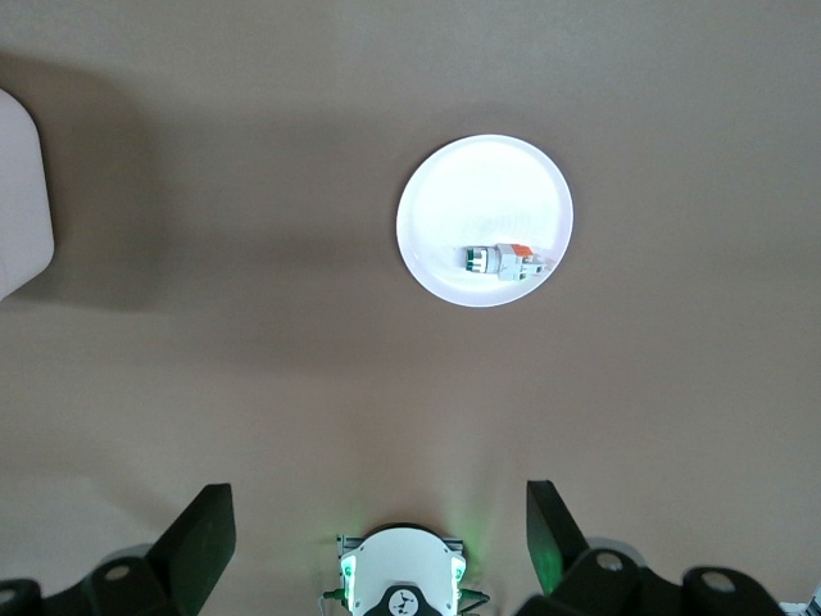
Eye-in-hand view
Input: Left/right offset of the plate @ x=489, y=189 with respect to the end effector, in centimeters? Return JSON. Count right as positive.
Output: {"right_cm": 9.3}
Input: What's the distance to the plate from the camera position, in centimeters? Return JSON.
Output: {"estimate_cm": 51.4}
